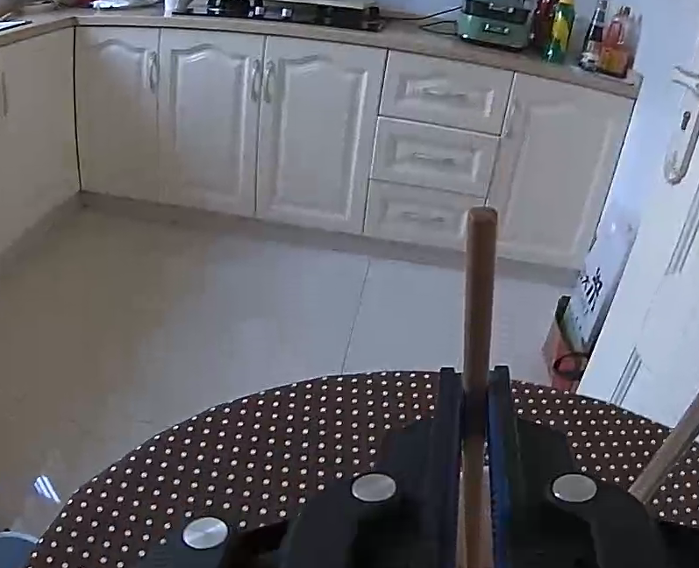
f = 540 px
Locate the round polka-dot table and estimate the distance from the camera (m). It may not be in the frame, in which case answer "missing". column 295, row 443, 0.4 m
